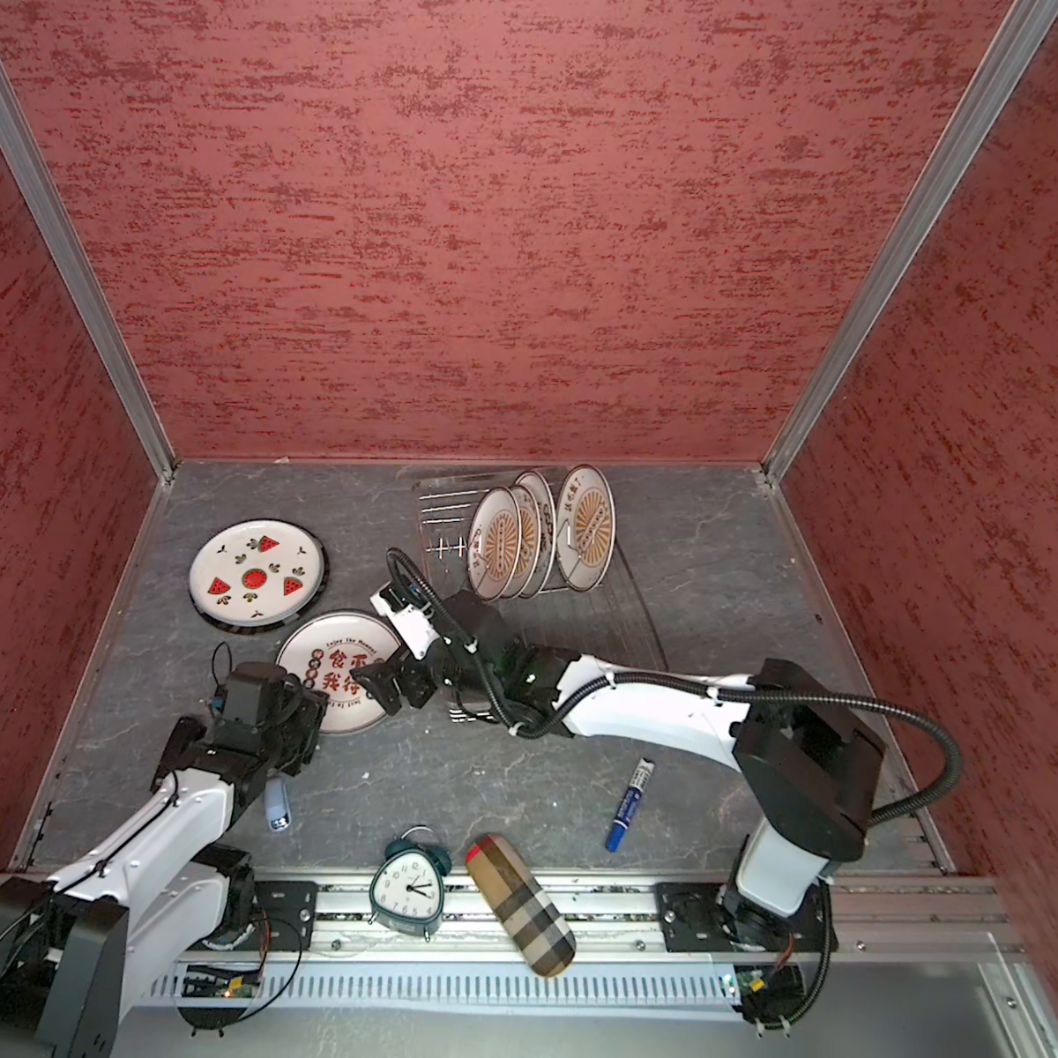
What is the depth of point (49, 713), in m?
0.917
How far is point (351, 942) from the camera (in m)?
0.738
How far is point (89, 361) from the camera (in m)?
1.034
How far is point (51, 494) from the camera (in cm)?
92.0
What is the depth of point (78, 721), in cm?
95.8
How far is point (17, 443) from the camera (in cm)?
84.7
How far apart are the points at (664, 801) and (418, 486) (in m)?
0.586
